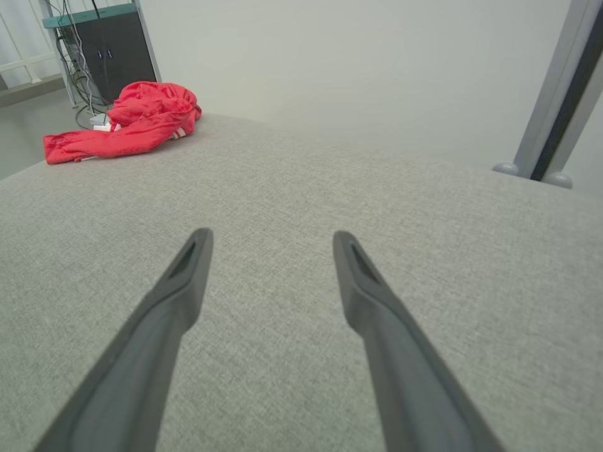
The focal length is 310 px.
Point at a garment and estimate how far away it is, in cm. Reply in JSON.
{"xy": [127, 128], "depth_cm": 39.4}
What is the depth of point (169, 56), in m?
0.921
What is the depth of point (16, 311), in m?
0.204
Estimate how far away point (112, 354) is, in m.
0.063
